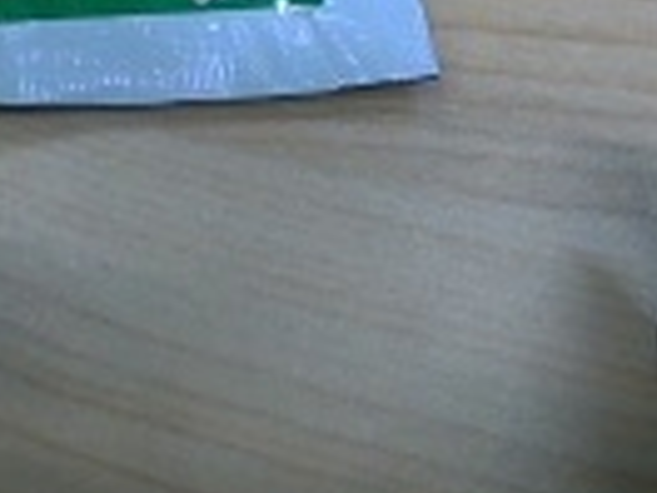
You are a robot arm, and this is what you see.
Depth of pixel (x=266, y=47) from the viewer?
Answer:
I'd estimate 4.4 inches.
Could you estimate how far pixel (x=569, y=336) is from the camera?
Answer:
About 4.3 inches.
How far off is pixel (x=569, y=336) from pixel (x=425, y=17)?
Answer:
My estimate is 1.5 inches.
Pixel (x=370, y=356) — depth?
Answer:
Somewhere near 4.2 inches.
